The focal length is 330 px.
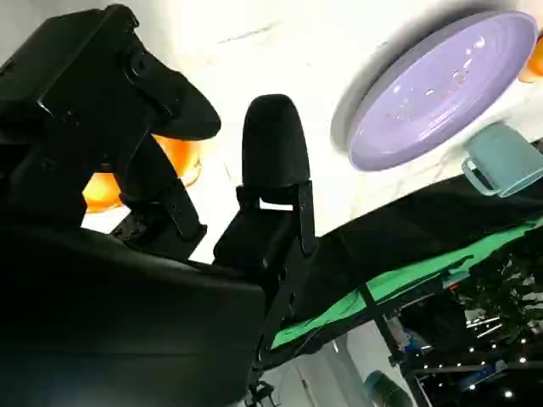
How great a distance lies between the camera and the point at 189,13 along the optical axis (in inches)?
7.07

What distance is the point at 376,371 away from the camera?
119.2 centimetres

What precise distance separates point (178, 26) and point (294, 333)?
80.9 centimetres

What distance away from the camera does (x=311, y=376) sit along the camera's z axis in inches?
64.36

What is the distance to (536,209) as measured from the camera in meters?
0.910

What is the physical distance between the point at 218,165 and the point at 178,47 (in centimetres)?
12.6

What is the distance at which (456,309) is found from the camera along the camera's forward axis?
2.683m

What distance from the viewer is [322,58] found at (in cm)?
24.7

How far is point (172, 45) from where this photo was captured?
191 mm

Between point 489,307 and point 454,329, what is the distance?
1.155 metres

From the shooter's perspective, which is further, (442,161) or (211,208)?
(442,161)

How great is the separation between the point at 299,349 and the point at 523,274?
3.311 m

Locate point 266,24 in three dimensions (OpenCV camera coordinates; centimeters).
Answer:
(-0.3, -11.3, 20.4)

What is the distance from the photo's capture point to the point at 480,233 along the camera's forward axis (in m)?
0.879

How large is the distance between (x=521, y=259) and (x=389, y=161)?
376.8 centimetres

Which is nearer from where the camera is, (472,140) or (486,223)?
(472,140)

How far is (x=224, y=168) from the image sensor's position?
313 millimetres

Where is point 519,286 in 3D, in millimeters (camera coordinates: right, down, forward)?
(2503, 804, 3319)

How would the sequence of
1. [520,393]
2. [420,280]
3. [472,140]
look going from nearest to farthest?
[472,140] < [420,280] < [520,393]

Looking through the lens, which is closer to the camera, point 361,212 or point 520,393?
point 361,212

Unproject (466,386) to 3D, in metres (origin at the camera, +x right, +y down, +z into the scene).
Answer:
(2.890, 2.674, 4.885)

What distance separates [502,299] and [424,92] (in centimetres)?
391.9

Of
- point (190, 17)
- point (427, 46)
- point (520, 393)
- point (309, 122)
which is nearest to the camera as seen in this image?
point (190, 17)
